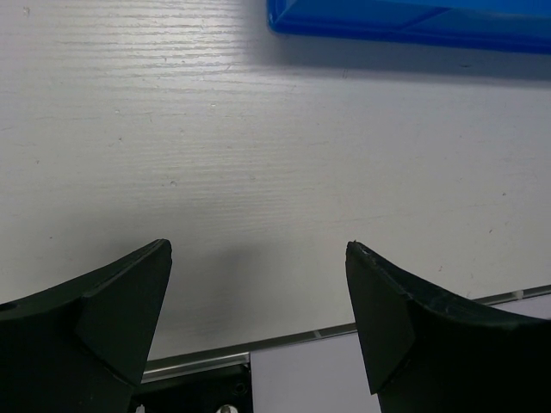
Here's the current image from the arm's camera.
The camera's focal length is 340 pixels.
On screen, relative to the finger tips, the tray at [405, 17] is higher.
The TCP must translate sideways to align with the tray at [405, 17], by 8.2 centimeters right.
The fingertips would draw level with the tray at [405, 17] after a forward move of 12.5 centimeters.
